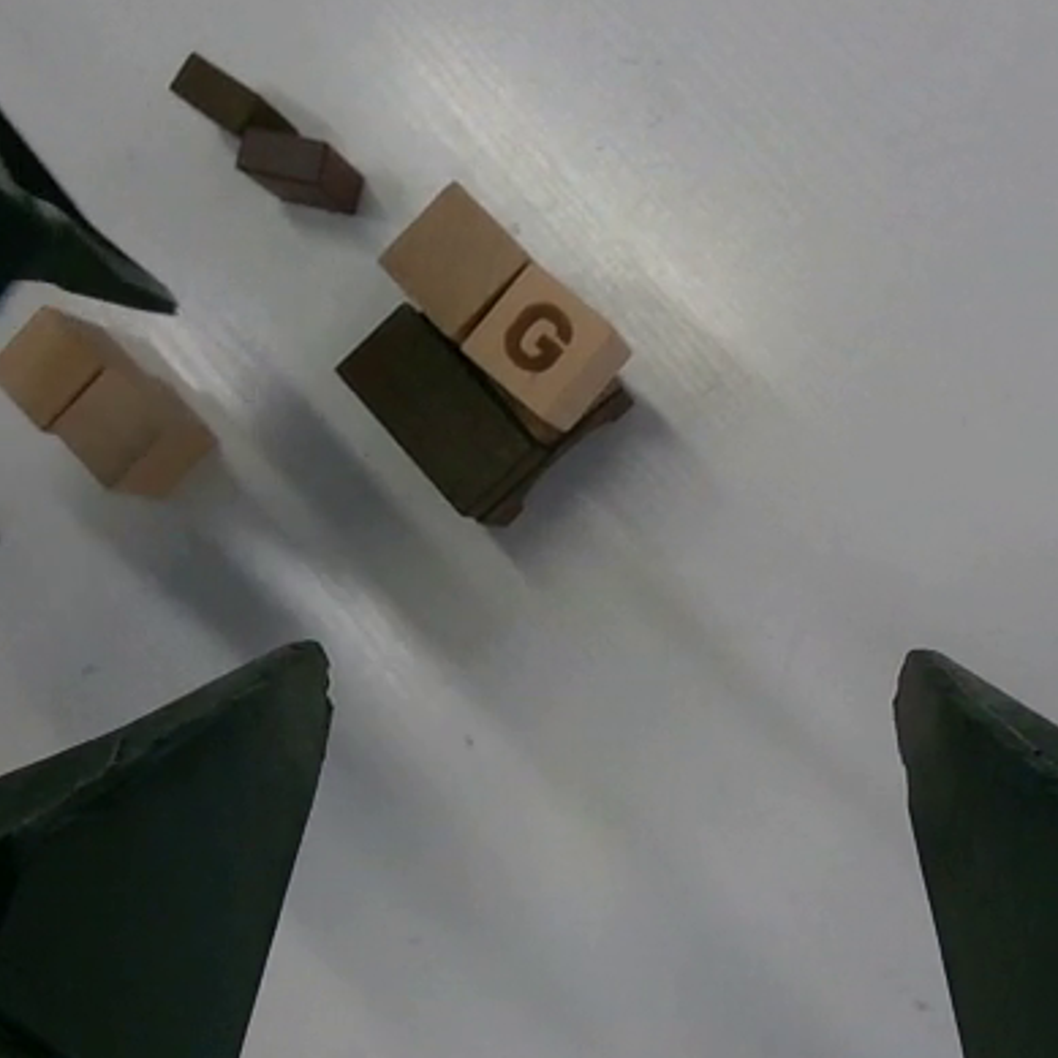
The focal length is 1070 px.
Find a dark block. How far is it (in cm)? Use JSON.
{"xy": [289, 164], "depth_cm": 33.1}
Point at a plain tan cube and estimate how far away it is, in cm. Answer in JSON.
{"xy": [452, 259], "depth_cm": 27.8}
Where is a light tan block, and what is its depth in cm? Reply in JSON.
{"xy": [550, 352], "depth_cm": 27.3}
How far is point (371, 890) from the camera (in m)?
0.352
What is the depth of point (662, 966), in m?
0.339
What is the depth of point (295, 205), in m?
0.362
